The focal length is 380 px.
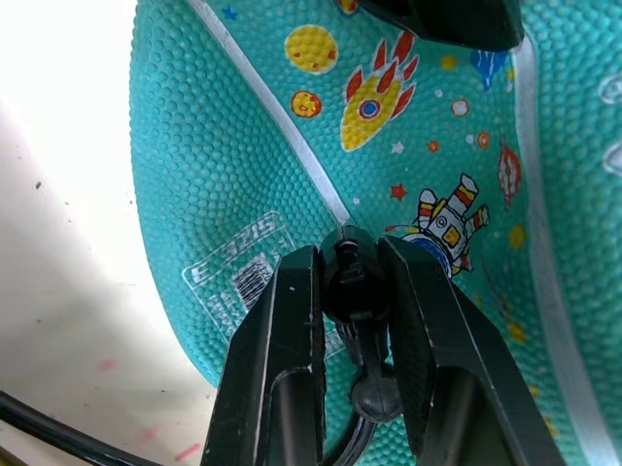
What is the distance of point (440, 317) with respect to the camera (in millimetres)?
68

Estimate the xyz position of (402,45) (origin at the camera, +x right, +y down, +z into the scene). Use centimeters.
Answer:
(2.2, -4.4, 8.9)

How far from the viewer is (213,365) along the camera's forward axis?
11.3cm

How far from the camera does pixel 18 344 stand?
0.160m

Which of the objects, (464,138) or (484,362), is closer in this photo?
(484,362)

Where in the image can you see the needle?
(350, 281)

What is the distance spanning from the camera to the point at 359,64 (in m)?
0.093

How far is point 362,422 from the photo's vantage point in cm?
9.6

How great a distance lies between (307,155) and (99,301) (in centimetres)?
12.4

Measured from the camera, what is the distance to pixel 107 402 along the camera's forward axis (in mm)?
169

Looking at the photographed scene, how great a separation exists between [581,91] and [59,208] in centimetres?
18.8

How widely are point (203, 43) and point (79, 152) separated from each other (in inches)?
4.41

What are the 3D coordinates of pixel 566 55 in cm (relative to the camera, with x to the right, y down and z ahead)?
(4.7, -3.2, 6.9)

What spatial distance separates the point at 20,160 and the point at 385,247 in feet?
0.526

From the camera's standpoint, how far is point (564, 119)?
7.0 centimetres

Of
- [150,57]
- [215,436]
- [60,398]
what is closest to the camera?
[215,436]

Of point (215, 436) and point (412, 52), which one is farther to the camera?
point (412, 52)

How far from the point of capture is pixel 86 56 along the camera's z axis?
169mm
